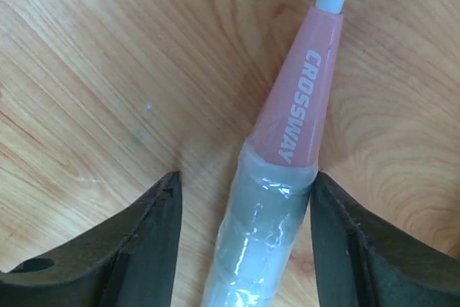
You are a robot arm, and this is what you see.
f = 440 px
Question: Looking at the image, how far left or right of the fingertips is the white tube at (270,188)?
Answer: 0.007 m to the right

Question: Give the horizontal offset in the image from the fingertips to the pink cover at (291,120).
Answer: 0.013 m to the right

